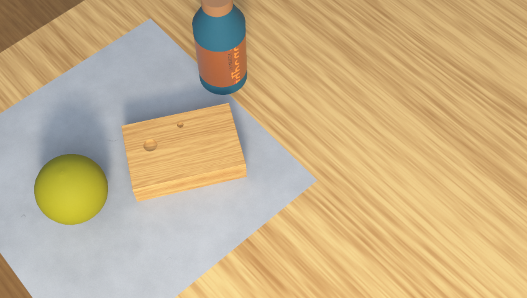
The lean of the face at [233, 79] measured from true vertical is 0°.
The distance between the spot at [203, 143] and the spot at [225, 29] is 0.11m.
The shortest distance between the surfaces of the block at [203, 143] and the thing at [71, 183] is 0.02m.
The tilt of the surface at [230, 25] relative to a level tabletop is 62°.
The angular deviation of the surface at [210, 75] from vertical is 0°.
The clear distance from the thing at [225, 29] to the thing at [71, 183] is 0.15m.
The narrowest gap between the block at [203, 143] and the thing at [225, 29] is 0.03m.
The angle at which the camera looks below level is 61°.
